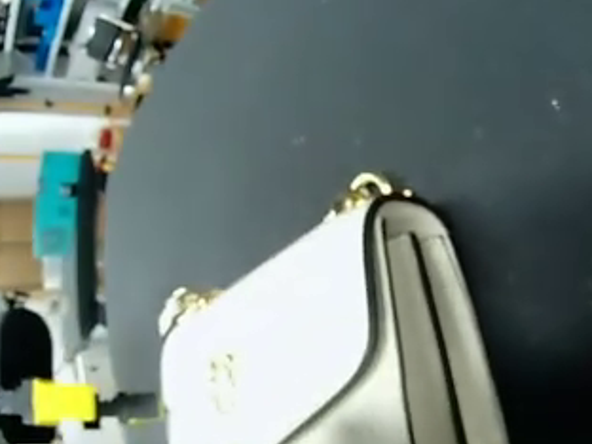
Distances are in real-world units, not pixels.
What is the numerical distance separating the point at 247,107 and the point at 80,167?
1307mm

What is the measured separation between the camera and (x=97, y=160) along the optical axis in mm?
3220

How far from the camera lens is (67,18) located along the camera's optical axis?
241.9cm

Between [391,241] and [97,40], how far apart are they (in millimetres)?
2218

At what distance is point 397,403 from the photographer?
0.096 meters

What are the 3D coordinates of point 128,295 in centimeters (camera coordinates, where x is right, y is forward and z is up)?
(-25.0, 55.3, -9.6)

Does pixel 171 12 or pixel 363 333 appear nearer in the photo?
pixel 363 333

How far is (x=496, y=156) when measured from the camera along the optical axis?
0.437 ft

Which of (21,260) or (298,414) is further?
(21,260)

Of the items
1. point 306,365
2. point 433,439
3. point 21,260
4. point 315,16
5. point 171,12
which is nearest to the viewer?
point 433,439

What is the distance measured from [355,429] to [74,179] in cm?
150.0

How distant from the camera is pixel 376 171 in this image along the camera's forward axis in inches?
7.12

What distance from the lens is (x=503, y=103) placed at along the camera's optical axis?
5.21 inches

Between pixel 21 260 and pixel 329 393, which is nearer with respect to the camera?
pixel 329 393

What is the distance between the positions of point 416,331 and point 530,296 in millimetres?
42

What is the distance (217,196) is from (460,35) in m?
0.216

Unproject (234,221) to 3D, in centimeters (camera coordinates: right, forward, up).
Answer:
(-4.4, 28.7, 0.1)

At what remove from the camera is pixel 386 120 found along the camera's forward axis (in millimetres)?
180

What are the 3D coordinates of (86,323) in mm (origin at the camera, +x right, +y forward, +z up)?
(-714, 1196, -299)

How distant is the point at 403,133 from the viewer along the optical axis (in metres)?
0.171

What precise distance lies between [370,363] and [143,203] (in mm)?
465

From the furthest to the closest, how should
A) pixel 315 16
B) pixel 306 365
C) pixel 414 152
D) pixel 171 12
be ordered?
1. pixel 171 12
2. pixel 315 16
3. pixel 414 152
4. pixel 306 365

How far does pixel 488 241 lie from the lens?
13.2cm
